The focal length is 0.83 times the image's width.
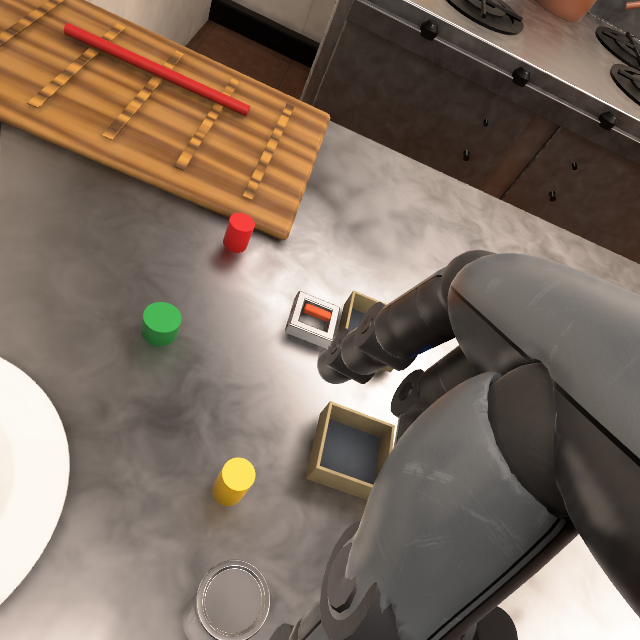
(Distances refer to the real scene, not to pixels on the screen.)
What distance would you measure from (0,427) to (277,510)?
0.951 ft

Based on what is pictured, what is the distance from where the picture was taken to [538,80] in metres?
1.71

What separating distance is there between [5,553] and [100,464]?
11.1 cm

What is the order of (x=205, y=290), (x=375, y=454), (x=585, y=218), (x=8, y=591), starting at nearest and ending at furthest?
(x=8, y=591), (x=375, y=454), (x=205, y=290), (x=585, y=218)

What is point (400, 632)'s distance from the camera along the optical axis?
93 millimetres

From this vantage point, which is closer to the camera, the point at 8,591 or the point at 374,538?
the point at 374,538

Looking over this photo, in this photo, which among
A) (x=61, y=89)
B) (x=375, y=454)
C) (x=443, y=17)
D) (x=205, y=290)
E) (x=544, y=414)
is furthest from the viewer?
(x=443, y=17)

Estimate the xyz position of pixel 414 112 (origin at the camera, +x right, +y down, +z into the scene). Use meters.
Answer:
(0.330, -0.724, 1.864)

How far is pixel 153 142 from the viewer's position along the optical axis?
0.82 metres

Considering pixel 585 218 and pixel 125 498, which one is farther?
pixel 585 218

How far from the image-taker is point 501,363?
9.6 cm

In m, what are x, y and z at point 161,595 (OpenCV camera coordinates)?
(-0.147, 0.256, 0.497)

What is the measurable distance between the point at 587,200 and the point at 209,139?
1.63 metres

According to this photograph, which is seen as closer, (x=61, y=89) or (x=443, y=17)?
(x=61, y=89)

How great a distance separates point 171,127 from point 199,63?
0.21 meters

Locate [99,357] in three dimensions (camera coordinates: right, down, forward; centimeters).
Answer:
(-25.1, 4.3, 60.9)

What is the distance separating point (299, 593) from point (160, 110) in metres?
0.74

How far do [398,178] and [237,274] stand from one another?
446 millimetres

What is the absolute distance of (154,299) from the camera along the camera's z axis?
68.0 cm

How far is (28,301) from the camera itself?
617 millimetres

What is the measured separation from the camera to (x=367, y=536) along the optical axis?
0.10 m

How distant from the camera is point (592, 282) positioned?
0.10 metres

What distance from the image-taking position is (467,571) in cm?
8.5
